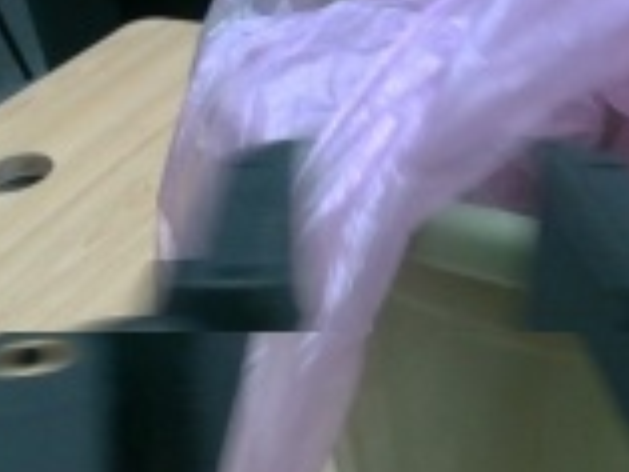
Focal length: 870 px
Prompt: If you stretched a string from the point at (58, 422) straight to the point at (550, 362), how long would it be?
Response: about 4 in

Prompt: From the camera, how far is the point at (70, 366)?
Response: about 3 in

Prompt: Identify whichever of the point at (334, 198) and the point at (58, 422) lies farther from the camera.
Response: the point at (334, 198)

